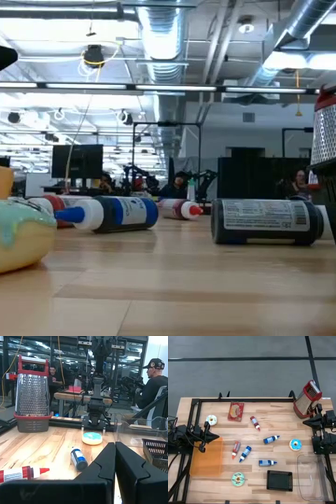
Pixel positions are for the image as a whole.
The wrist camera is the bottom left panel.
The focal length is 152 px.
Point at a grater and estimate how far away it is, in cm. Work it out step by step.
Location: (32, 396)
Edge pixels: (31, 432), (36, 358)
Size in pixels = √((36 - 31)² + (432 - 358)²) = 74 px
Actual size ≈ 30.6 cm
Depth = focal length · actual size / size in pixels = 152 · 30.6 / 74 = 62.9 cm
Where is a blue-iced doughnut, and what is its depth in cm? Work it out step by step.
Location: (92, 437)
Edge pixels: (81, 438), (102, 438)
Size in pixels = 102 - 81 = 21 px
Actual size ≈ 8.2 cm
Depth = focal length · actual size / size in pixels = 152 · 8.2 / 21 = 59.4 cm
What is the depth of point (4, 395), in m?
4.689
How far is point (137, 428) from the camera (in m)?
0.660
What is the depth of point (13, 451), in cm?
48.7
